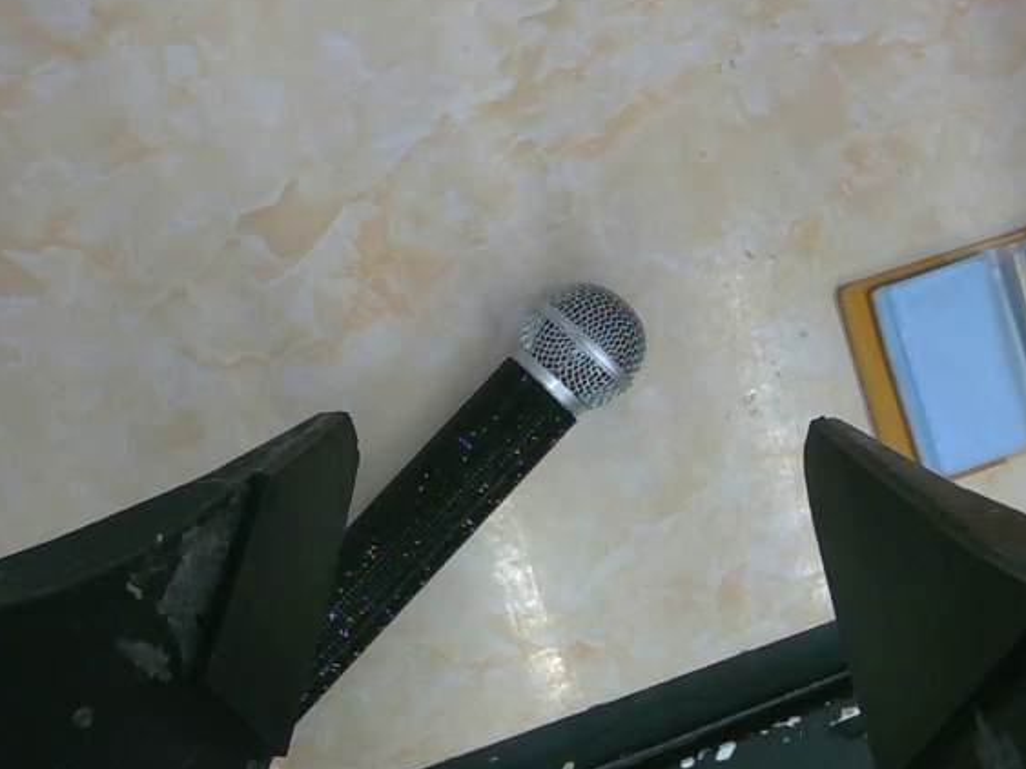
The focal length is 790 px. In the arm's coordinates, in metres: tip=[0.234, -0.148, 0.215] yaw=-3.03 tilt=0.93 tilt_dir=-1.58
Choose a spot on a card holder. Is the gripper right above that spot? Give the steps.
Card holder: at (955, 359)
Spot straight below the gripper: (510, 408)
Offset right in the image: about 0.213 m
Offset up in the image: about 0.020 m
Image right, in the arm's axes = (cos(yaw), sin(yaw)) = (cos(-3.03), sin(-3.03)) = (-0.994, -0.111)
Image up, in the arm's axes = (-sin(yaw), cos(yaw)) = (0.111, -0.994)
Move = offset right * image right + offset up * image up = 0.213 * (-0.994, -0.111) + 0.020 * (0.111, -0.994) = (-0.210, -0.044) m
Target = tip + move = (0.234, -0.148) + (-0.210, -0.044) = (0.024, -0.192) m
Distance to move = sqrt((-0.210)^2 + (-0.044)^2) = 0.215 m
Lined up (within 0.02 m)? 0.215 >= 0.02, so no
